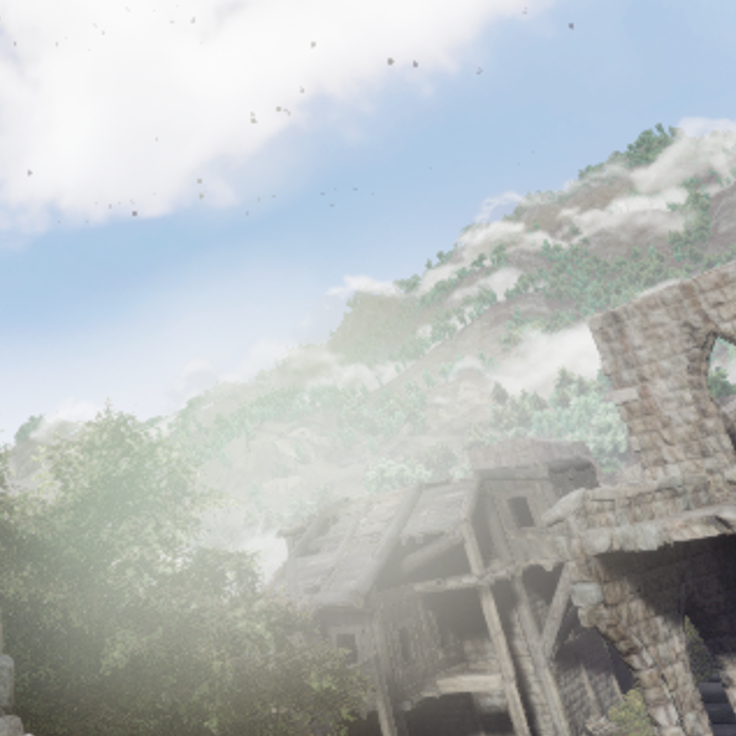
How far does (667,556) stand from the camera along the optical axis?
1855cm

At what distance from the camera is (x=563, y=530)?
55.7ft

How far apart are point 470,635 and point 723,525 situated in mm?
14234

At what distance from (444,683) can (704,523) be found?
12985 mm

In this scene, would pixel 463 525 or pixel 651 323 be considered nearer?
pixel 651 323

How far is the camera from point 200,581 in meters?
17.2

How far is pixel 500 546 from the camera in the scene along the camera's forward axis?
2773 cm

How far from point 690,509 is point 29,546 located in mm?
14948

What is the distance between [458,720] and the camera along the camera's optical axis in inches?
1116

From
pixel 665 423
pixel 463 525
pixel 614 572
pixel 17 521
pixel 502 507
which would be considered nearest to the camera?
pixel 17 521

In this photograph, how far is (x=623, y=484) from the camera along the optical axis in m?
56.7

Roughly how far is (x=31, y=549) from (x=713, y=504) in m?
15.8

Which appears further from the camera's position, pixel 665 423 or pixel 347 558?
pixel 347 558

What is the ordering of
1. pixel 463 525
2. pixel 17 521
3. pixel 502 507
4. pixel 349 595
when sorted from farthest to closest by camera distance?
pixel 502 507, pixel 463 525, pixel 349 595, pixel 17 521

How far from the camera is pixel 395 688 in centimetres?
2450

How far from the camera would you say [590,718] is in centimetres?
2703

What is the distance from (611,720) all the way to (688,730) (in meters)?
12.6

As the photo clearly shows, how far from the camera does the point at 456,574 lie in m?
27.6

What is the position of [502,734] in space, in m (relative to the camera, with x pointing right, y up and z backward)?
(3.85, -11.33, -27.54)

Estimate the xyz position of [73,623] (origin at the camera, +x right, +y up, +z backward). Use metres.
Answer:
(-4.74, -3.95, -11.99)

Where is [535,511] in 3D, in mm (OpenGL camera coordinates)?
(5178, -4438, -27344)

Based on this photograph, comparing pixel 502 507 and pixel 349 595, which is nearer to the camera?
pixel 349 595

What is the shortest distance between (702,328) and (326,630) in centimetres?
1451
